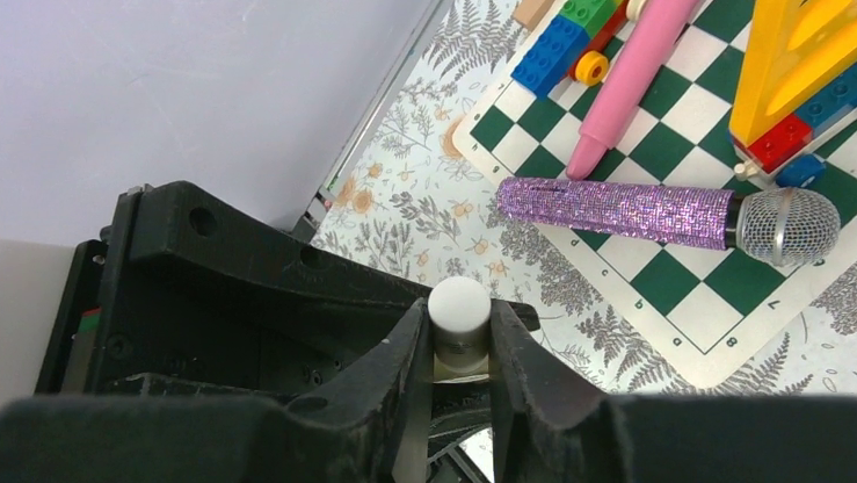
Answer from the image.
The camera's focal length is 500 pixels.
How much approach distance remains between the fingertips and the pink marker at pixel column 603, row 119? A rough figure will do.
=> approximately 10 inches
How far does the purple glitter microphone at pixel column 777, row 223 sit from the gripper fingertips? A rough figure will do.
=> approximately 9 inches
State the lateral offset of the purple glitter tube at pixel column 674, row 215 with respect to the gripper tips. A rough figure will do.
=> right by 6 inches
Which direction, left or right, aligns the end effector with the yellow triangle at pixel column 825, row 17?
=> right
Which side of the fingers is the pink marker at pixel column 603, row 119 on, and how far over? A rough figure will do.
=> right by 4 inches
How far forward, along the gripper's axis, is the purple glitter tube at pixel column 674, row 215 from the tips of the jaws? A rough figure will do.
=> approximately 6 inches
